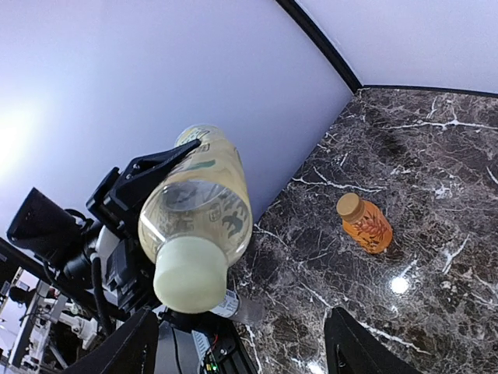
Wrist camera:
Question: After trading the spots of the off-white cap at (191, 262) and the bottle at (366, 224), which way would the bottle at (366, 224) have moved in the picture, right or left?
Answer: left

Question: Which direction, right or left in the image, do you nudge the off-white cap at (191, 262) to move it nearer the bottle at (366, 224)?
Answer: right

